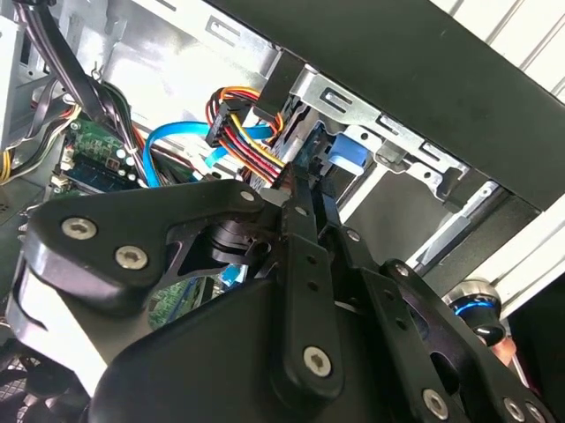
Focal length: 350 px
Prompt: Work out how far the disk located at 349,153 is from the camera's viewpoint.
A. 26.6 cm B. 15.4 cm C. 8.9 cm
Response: B. 15.4 cm

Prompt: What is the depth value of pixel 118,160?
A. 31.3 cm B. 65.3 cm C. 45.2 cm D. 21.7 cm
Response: A. 31.3 cm

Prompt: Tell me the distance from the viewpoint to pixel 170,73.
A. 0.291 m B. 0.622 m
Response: A. 0.291 m

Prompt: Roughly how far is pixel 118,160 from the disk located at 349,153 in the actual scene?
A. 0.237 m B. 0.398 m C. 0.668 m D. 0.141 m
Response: A. 0.237 m

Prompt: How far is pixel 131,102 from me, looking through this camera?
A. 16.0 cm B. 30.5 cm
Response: B. 30.5 cm

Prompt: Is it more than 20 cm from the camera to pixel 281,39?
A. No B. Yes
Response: A. No

